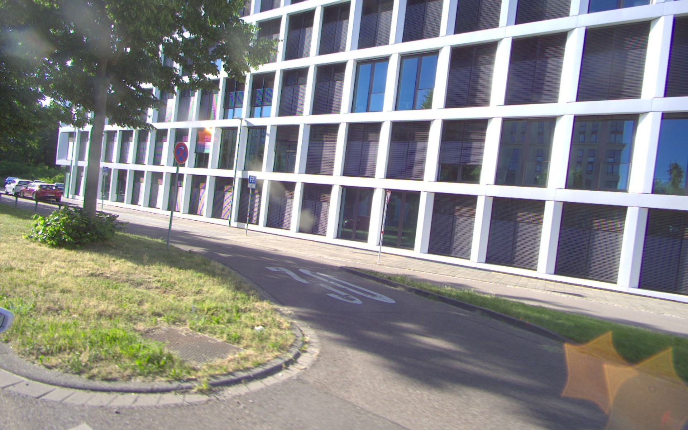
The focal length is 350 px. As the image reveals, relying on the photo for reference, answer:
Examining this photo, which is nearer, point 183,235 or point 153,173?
point 183,235

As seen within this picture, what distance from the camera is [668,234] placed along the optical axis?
12808 millimetres

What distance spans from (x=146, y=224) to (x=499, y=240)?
1921 centimetres

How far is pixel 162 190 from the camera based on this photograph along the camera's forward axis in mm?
28387

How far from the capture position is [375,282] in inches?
393

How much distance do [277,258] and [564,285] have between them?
36.6 ft

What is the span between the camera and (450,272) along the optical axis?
14.2 metres

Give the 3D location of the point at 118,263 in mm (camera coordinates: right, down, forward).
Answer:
(-4591, 750, 7130)

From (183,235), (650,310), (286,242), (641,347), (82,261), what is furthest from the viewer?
(286,242)

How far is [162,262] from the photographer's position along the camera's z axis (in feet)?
26.3

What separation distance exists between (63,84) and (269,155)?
13802 millimetres

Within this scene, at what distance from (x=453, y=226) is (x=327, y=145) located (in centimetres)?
864

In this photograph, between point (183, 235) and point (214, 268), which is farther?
point (183, 235)

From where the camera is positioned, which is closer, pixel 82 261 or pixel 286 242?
pixel 82 261

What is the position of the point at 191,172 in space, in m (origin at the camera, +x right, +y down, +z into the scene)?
(-11.59, -3.79, 26.59)

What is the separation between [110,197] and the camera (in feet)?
107

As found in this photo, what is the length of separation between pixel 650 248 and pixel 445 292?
9607 mm

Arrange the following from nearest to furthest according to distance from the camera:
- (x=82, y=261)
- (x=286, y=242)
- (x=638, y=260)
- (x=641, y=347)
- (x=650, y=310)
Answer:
(x=641, y=347), (x=82, y=261), (x=650, y=310), (x=638, y=260), (x=286, y=242)

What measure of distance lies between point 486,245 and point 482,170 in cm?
332

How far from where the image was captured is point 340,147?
782 inches

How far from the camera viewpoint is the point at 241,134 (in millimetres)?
24037

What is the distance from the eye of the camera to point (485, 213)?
52.0 ft

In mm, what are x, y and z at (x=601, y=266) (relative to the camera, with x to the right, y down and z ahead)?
(10002, 1577, 13796)
